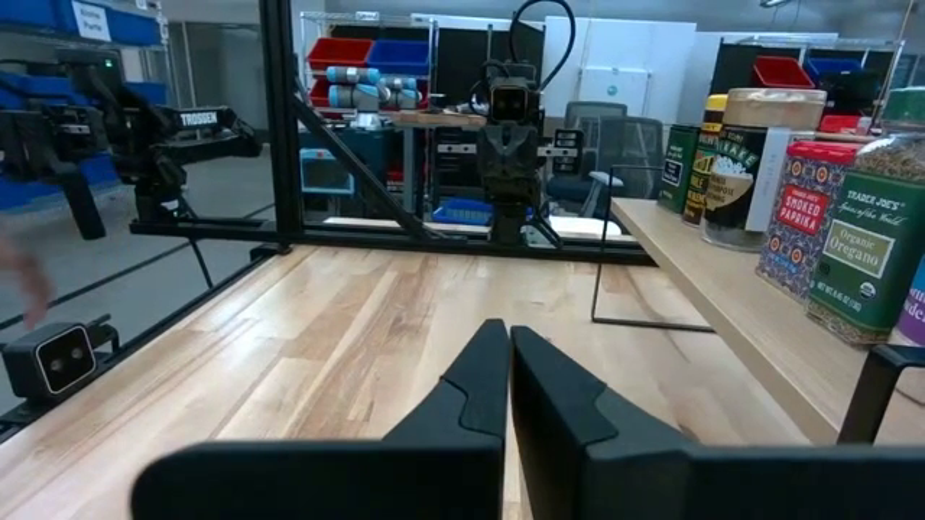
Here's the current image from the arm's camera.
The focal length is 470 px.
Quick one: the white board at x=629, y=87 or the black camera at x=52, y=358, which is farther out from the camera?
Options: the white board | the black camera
the white board
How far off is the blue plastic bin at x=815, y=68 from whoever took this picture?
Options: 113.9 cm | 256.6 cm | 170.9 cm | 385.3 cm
385.3 cm
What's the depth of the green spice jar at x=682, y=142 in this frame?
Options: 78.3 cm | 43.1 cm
43.1 cm
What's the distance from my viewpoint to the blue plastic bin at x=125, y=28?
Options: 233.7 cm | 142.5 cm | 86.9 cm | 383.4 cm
383.4 cm
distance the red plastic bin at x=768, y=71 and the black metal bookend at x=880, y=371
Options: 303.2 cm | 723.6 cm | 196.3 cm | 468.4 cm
468.4 cm
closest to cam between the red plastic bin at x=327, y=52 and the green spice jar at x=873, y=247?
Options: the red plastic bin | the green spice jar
the green spice jar
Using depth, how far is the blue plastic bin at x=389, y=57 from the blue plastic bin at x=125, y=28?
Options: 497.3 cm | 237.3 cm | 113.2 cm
237.3 cm
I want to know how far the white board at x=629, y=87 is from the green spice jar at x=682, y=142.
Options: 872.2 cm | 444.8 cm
444.8 cm
